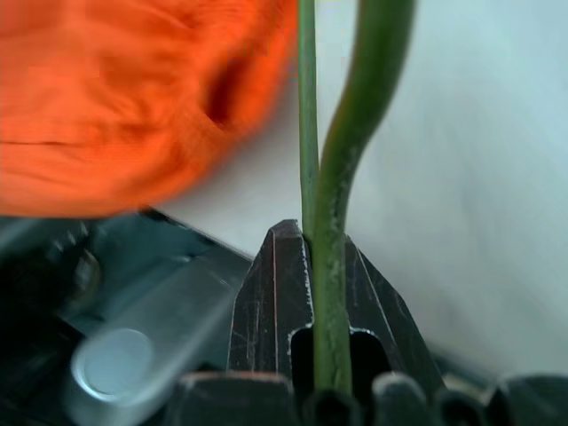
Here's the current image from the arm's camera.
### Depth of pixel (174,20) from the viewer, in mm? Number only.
160

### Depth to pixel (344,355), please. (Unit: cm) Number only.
5.7

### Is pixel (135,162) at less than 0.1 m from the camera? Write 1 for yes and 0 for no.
0

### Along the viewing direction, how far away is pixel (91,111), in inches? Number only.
6.6

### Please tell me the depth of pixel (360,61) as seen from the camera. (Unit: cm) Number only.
6.1

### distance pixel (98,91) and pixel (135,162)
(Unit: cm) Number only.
4.4

